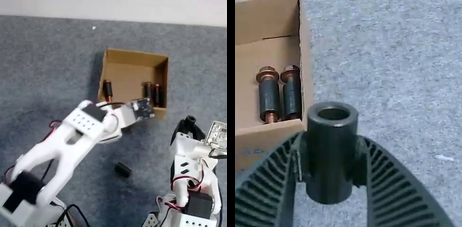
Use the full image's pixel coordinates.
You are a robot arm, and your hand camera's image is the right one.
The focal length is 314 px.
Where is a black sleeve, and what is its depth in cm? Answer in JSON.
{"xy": [330, 125], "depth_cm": 10.0}
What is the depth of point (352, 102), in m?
0.279
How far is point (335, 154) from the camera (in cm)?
10.3
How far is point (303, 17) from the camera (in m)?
0.296
